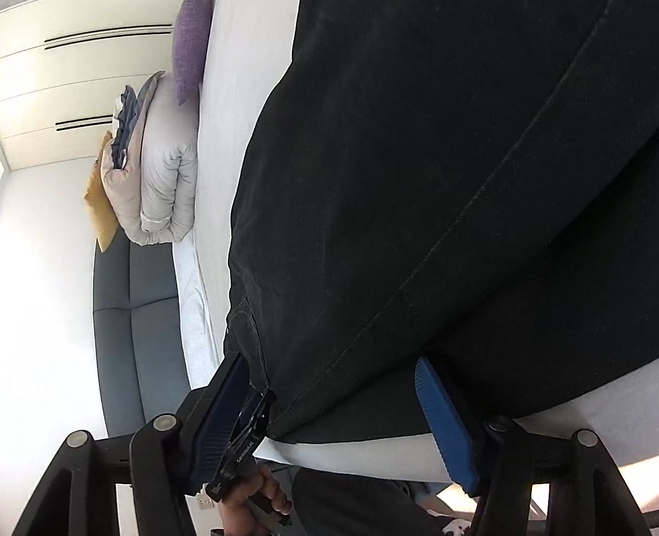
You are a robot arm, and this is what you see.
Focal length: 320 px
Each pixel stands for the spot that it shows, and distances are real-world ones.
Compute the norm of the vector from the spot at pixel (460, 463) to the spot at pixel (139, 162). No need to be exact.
Approximately 125 centimeters

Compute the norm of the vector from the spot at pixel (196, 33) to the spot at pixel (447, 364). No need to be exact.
Approximately 111 centimeters

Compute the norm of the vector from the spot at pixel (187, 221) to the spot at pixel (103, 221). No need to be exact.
Approximately 38 centimeters

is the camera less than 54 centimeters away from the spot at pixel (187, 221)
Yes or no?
No

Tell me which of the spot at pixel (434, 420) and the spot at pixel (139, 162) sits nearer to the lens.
The spot at pixel (434, 420)

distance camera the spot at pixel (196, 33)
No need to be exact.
Approximately 75 centimeters

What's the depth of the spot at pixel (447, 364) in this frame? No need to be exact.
Approximately 10 centimeters

